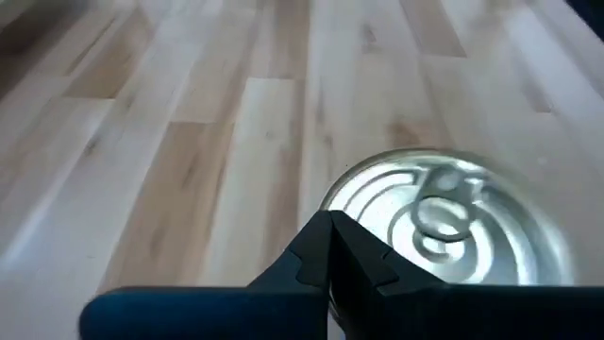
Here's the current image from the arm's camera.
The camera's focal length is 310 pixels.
How far apart are the point at (138,143) and the silver pull-tab lid located at (444,227) in real space, point to point? (Unit: millimeters) -> About 156mm
i need the depth for the point at (19,110)
(Unit: millimeters) -> About 175mm
Based on this photo, what's the distance between the point at (462,263) and the point at (33,49)? (Unit: millimeters) -> About 285mm
How far is it from the point at (382,31) over to the point at (134,68)? (Unit: millimeters) -> About 176mm
Which is closer to the camera if you compare the silver pull-tab lid located at (444,227) and the point at (382,31)? -> The silver pull-tab lid located at (444,227)
Is the point at (33,49) in excess of 400mm from the lens? Yes or no? -> No
Depth to the point at (138,143), please. (Unit: millimeters) -> About 164mm
